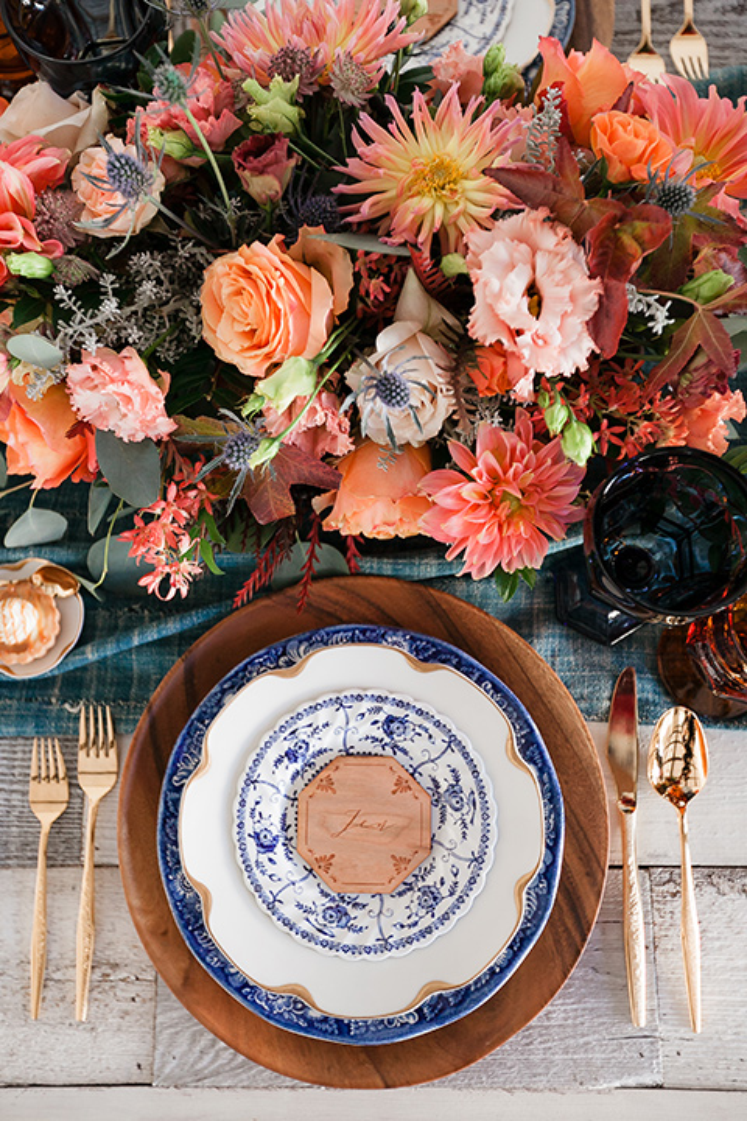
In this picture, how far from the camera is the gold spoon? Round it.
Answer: 73 centimeters
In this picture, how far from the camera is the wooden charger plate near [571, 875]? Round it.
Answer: 69 centimeters
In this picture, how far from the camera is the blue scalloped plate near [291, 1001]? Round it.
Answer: 66 centimeters
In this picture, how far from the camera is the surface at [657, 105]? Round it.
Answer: 51 centimeters
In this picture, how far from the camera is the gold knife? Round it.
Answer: 72 centimeters
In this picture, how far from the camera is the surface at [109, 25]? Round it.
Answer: 59 centimeters
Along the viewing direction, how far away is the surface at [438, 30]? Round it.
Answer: 69 centimeters
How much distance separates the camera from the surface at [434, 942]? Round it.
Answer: 68 centimeters
